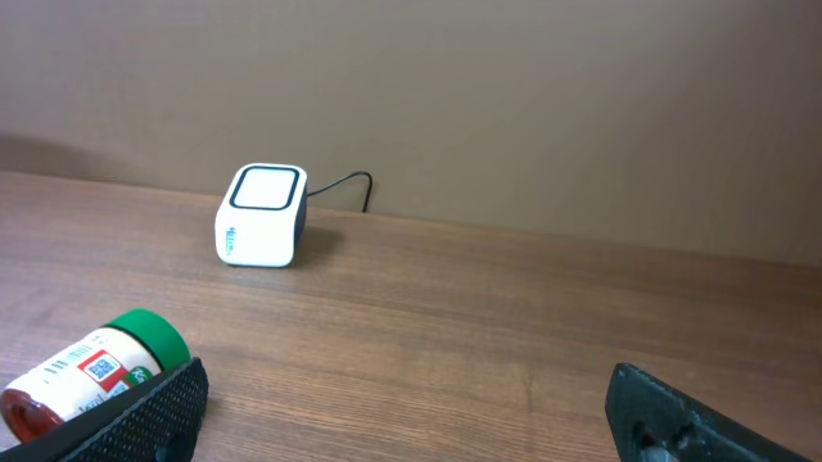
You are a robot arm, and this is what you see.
Relative to the jaws, the side-to-side position of the green lid is 7 inches left.
In the pointing direction, the distance still to close between the jaws and the green lid is 6 inches.
